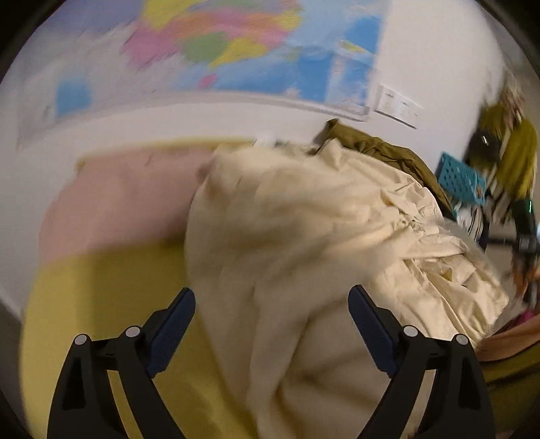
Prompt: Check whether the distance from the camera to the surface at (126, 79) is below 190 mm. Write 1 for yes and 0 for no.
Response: 0

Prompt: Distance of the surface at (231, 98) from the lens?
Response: The surface at (231, 98) sits about 362 mm away.

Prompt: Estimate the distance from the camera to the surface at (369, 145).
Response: Roughly 448 mm from the viewpoint.

